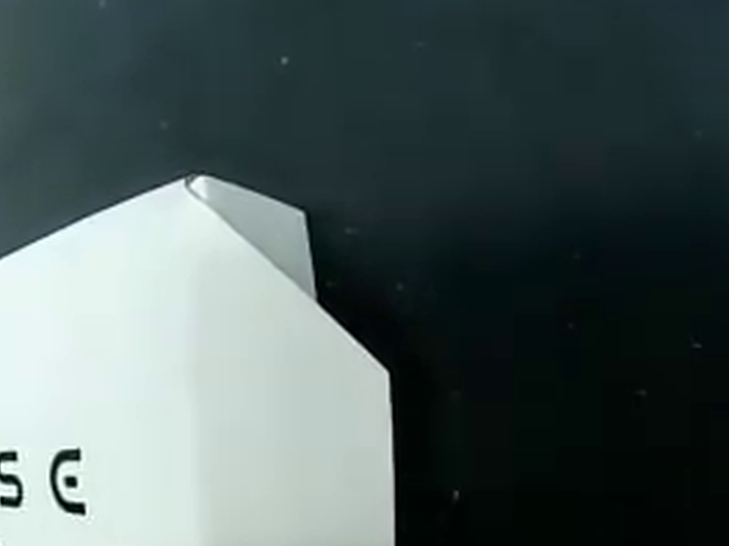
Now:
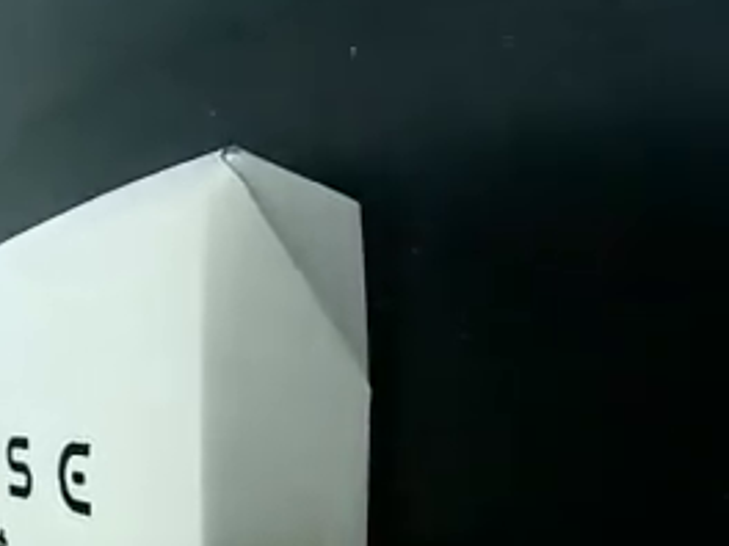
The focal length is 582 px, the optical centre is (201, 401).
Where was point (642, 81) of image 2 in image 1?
[541, 82]
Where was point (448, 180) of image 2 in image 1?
[383, 179]
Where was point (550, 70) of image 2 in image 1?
[464, 80]
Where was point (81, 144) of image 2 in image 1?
[42, 176]
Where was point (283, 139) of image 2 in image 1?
[235, 157]
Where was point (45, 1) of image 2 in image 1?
out of view
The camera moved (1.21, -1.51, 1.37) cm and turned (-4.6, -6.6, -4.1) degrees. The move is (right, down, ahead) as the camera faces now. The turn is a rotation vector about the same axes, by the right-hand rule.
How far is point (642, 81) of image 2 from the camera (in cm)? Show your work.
In image 1: (541, 82)
Lens distortion: too large to triangulate
Depth: about 7.2 cm
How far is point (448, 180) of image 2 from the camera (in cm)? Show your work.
In image 1: (383, 179)
Lens distortion: too large to triangulate
Depth: about 10.5 cm
